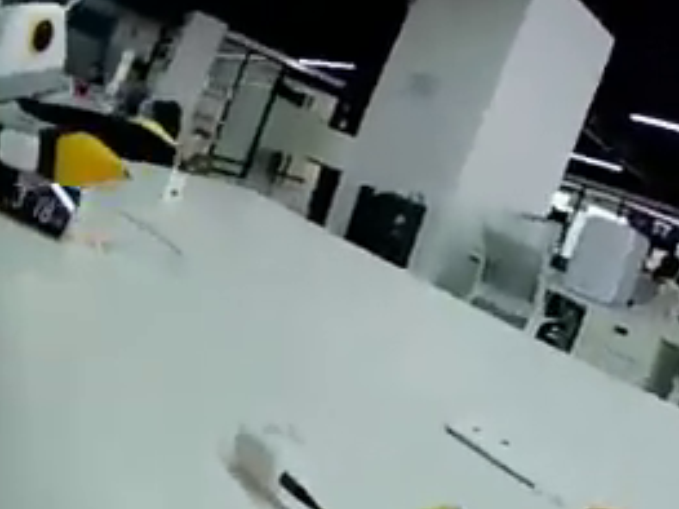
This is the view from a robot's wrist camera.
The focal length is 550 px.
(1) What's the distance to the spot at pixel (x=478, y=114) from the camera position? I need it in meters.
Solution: Its depth is about 3.095 meters.
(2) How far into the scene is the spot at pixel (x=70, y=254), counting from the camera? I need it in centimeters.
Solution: Maybe 69.6 centimeters.
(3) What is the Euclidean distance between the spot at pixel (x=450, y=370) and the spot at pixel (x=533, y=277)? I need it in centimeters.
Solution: Roughly 204.9 centimeters in a straight line.
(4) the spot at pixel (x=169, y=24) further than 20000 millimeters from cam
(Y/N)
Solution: N
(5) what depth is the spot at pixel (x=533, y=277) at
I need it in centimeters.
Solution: Depth: 262.7 centimeters.
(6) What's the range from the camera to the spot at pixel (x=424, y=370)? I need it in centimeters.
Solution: It's 71.3 centimeters away.
